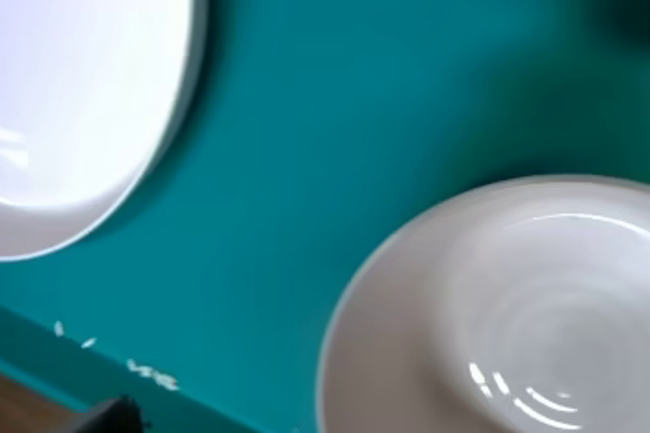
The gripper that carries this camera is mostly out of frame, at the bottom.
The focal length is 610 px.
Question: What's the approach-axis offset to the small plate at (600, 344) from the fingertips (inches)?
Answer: 2.7

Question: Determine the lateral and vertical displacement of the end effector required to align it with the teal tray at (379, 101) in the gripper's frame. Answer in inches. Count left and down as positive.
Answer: (0.4, -1.0)

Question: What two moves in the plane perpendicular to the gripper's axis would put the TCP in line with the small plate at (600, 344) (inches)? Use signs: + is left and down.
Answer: (-2.1, 1.4)

